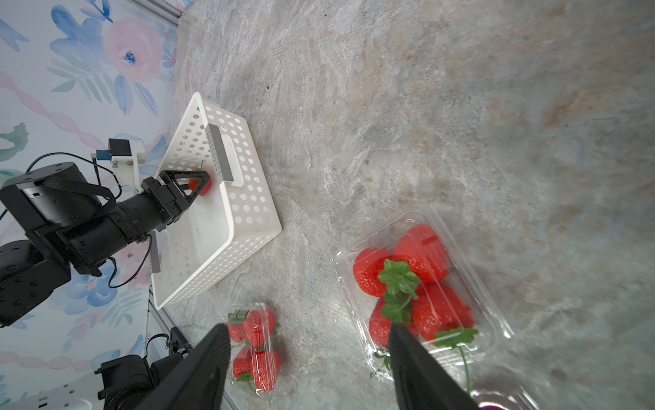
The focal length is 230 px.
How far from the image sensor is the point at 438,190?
19.4 centimetres

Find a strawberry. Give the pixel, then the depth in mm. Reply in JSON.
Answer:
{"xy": [193, 183], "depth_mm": 432}

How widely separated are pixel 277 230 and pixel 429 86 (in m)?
0.225

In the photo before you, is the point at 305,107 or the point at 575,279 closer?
the point at 575,279

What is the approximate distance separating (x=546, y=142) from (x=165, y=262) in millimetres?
542

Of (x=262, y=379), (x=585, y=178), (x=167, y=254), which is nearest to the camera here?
(x=585, y=178)

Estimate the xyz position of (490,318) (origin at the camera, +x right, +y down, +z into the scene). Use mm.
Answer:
(131, 78, 169)

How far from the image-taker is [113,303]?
62.6 centimetres

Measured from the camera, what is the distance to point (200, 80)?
0.498 metres

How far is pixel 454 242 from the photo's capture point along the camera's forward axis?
184mm

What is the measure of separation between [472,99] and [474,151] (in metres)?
0.038

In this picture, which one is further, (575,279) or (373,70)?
(373,70)

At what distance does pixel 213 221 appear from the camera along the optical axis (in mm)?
443

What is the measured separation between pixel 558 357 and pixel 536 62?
0.182 meters

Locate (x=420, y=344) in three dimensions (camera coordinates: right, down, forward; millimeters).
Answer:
(38, 46, 81)

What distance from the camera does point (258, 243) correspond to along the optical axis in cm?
31.0

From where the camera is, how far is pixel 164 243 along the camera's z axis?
17.95 inches

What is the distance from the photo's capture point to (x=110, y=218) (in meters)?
0.318
